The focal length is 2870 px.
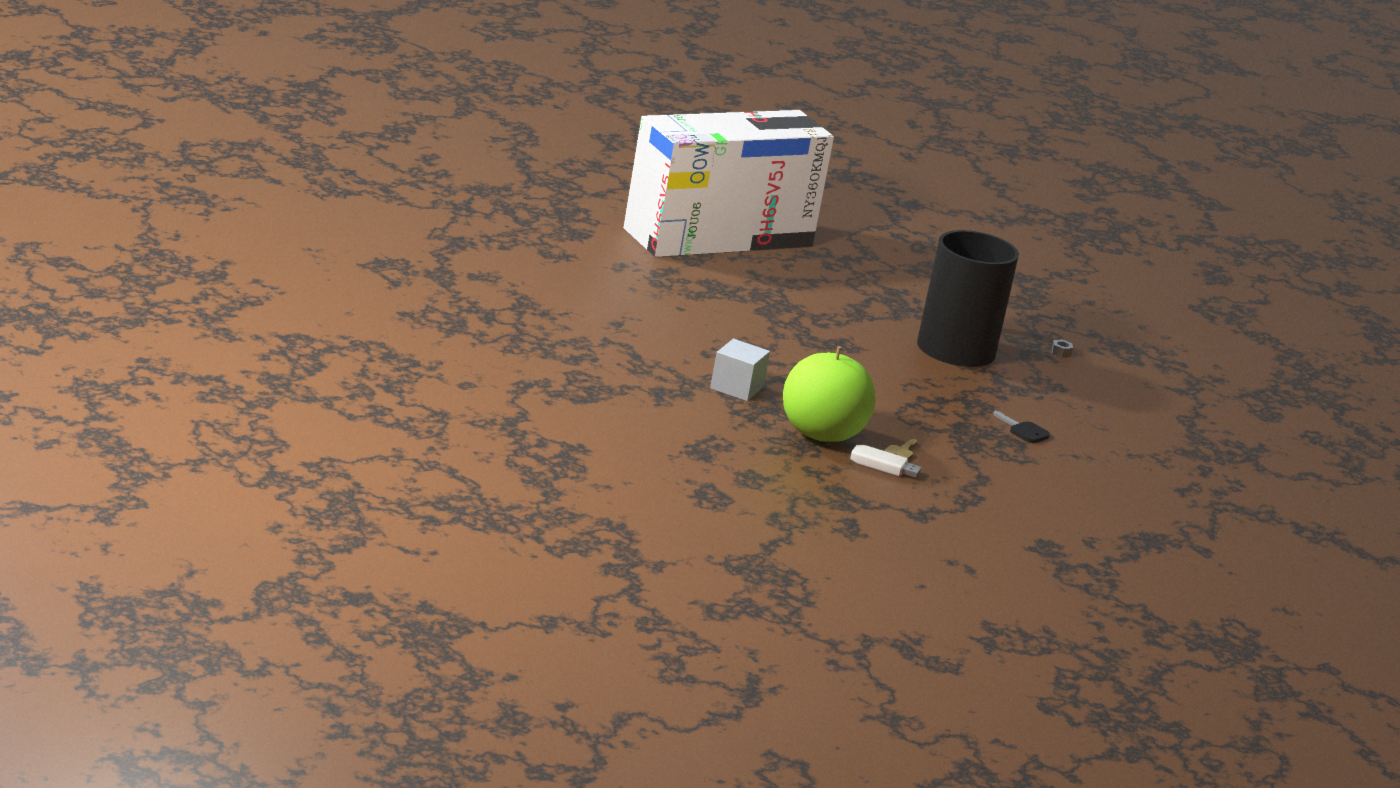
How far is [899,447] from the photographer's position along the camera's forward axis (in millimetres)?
2187

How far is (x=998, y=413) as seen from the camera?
2272 mm

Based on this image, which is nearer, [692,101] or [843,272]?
[843,272]

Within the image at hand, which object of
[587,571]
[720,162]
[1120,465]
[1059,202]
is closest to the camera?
[587,571]

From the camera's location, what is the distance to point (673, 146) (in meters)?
2.403

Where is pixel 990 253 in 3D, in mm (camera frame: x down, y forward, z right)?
(-116, 2369, 240)

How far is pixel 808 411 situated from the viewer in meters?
2.151

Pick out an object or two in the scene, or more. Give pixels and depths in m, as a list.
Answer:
- mug (967, 298): 2.323 m
- nut (1062, 348): 2.394 m

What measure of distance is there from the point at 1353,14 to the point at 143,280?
5.758 feet

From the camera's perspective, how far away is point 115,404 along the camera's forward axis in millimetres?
2053

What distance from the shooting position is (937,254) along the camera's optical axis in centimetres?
233.6

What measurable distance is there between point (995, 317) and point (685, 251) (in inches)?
11.33

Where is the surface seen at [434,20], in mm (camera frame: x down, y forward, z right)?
(-378, 2899, -269)

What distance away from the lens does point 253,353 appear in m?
2.162

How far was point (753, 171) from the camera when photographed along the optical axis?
8.055 ft

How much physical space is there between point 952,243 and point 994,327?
0.079m

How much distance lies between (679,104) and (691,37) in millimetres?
206

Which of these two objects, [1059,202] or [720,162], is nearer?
[720,162]
